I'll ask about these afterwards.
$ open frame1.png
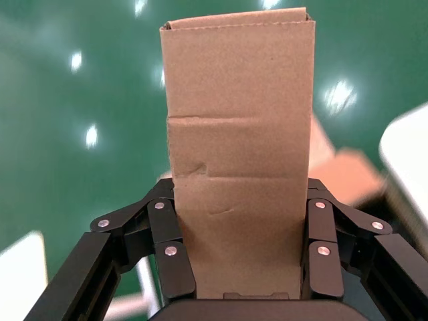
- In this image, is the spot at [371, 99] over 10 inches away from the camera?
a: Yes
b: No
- a: Yes
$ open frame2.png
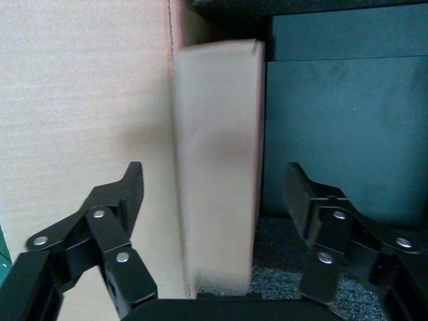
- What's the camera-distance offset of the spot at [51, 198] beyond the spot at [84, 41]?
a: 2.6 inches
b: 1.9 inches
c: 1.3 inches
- c: 1.3 inches
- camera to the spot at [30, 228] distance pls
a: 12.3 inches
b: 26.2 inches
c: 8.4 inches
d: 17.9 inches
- c: 8.4 inches
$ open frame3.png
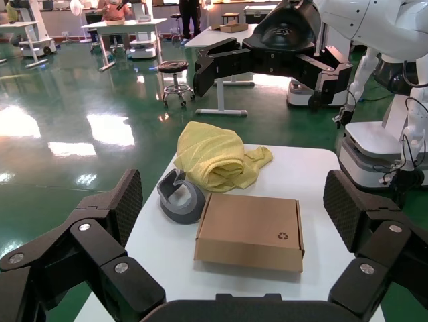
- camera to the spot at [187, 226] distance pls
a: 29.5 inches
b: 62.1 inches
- a: 29.5 inches
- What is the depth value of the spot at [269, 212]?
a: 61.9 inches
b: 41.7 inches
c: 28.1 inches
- c: 28.1 inches
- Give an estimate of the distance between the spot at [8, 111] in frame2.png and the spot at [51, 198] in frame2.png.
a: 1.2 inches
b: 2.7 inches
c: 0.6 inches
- b: 2.7 inches
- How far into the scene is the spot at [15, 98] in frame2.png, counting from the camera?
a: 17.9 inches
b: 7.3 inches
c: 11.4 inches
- b: 7.3 inches
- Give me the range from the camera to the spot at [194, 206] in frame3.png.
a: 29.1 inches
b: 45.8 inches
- a: 29.1 inches
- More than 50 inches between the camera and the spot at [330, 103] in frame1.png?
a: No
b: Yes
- a: No
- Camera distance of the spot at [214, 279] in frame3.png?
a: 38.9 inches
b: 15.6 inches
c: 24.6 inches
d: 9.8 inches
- c: 24.6 inches
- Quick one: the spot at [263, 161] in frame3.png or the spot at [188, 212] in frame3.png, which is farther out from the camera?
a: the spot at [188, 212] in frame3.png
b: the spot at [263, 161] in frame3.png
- b: the spot at [263, 161] in frame3.png
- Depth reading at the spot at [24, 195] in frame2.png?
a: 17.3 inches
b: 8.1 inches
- b: 8.1 inches
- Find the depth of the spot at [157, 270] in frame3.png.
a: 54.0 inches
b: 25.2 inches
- b: 25.2 inches
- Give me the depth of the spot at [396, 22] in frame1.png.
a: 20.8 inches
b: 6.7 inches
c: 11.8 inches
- a: 20.8 inches
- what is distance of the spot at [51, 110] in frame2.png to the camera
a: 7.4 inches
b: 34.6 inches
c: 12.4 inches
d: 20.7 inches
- a: 7.4 inches
